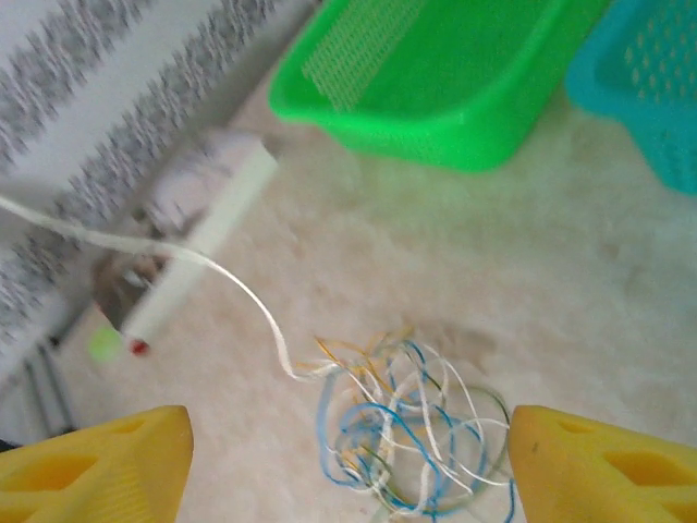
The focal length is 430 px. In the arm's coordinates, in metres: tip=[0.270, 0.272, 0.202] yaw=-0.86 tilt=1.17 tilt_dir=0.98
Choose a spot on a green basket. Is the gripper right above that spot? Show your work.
Green basket: at (437, 82)
Where the gripper would land: (537, 515)
Offset right in the image: about 0.003 m
Offset up in the image: about 0.381 m
Image right, in the arm's axes = (cos(yaw), sin(yaw)) = (cos(-0.86), sin(-0.86)) = (0.652, -0.758)
Image up, in the arm's axes = (-sin(yaw), cos(yaw)) = (0.758, 0.652)
Move = offset right * image right + offset up * image up = 0.003 * (0.652, -0.758) + 0.381 * (0.758, 0.652) = (0.291, 0.246) m
Target = tip + move = (0.270, 0.272) + (0.291, 0.246) = (0.561, 0.518) m
Distance to move = sqrt(0.291^2 + 0.246^2) = 0.381 m
Lined up (within 0.02 m)? 0.381 >= 0.02, so no
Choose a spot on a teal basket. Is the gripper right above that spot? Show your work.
Teal basket: at (633, 73)
Where the gripper would land: (537, 515)
Offset right in the image: about 0.119 m
Offset up in the image: about 0.196 m
Image right, in the arm's axes = (cos(yaw), sin(yaw)) = (cos(-0.86), sin(-0.86)) = (0.652, -0.758)
Image up, in the arm's axes = (-sin(yaw), cos(yaw)) = (0.758, 0.652)
Move = offset right * image right + offset up * image up = 0.119 * (0.652, -0.758) + 0.196 * (0.758, 0.652) = (0.226, 0.038) m
Target = tip + move = (0.270, 0.272) + (0.226, 0.038) = (0.496, 0.310) m
Distance to move = sqrt(0.226^2 + 0.038^2) = 0.229 m
Lined up (within 0.02 m)? 0.229 >= 0.02, so no
